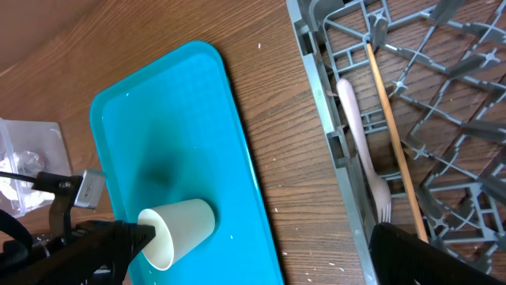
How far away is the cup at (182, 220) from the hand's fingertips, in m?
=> Roughly 0.252 m.
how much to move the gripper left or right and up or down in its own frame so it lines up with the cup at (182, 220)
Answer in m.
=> 0.088 m to the left, then 0.154 m down.
